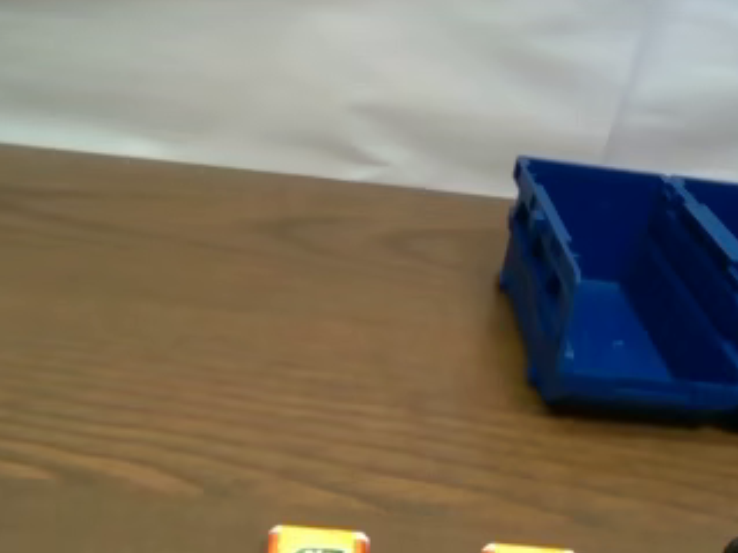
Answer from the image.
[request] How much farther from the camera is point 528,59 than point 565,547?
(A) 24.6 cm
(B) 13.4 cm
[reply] (A) 24.6 cm
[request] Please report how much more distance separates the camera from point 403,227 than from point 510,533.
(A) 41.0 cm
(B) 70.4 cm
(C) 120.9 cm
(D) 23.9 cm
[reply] (D) 23.9 cm
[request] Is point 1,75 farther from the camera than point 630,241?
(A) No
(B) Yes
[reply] (B) Yes
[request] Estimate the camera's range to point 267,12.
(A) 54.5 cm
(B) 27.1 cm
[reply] (A) 54.5 cm
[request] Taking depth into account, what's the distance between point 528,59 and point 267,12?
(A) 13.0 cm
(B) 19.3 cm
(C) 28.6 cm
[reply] (B) 19.3 cm
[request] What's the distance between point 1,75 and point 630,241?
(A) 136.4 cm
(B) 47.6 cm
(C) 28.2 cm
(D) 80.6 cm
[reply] (B) 47.6 cm
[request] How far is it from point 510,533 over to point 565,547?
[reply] 2.3 cm.
